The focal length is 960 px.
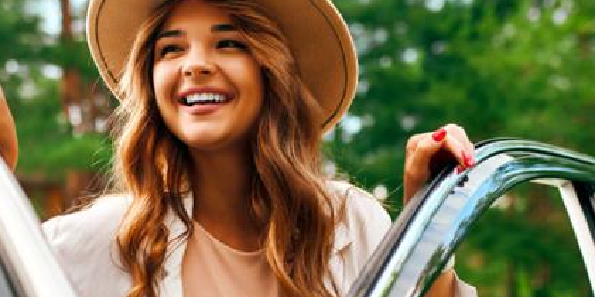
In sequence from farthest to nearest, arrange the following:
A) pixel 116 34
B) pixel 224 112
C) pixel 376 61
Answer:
pixel 376 61 > pixel 116 34 > pixel 224 112

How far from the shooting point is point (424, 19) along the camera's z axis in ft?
27.0

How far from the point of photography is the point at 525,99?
7921mm

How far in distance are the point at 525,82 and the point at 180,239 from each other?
714 centimetres

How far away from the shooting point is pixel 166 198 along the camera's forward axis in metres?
1.33

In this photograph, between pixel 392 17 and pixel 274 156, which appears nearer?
pixel 274 156

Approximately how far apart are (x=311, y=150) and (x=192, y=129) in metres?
0.26

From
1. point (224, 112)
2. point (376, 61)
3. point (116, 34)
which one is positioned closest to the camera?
point (224, 112)

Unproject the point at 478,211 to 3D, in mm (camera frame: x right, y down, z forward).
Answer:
(180, 63, 958)

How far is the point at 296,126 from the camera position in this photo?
4.64 feet

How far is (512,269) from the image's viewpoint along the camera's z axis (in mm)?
8109

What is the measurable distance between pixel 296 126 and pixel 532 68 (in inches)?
283

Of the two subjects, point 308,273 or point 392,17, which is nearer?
point 308,273

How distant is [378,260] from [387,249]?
0.02 meters

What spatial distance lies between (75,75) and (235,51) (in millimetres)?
5369

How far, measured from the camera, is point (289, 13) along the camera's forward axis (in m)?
1.44

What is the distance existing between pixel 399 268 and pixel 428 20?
25.0 ft

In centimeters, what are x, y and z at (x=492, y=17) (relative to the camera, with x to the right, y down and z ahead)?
(176, -118, 879)

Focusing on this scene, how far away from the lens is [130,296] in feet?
3.86

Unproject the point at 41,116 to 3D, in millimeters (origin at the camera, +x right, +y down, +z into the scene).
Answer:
(-1692, -209, 6407)

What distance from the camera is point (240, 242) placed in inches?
53.1

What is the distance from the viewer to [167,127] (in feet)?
4.50

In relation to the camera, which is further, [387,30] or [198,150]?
[387,30]
